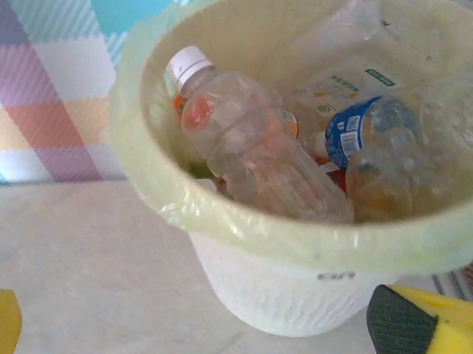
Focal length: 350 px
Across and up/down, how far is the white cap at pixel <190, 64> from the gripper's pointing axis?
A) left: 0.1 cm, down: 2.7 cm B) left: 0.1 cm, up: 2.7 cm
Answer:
B
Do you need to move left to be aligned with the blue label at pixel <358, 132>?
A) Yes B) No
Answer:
B
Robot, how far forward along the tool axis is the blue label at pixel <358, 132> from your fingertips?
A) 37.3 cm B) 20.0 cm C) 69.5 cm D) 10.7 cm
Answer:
B
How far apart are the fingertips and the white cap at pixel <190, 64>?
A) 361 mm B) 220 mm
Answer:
B
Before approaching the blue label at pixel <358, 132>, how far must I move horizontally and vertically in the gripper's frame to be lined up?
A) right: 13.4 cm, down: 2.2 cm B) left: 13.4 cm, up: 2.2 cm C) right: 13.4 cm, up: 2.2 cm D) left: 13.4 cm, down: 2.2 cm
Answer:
A
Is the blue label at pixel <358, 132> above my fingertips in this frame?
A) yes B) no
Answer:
A
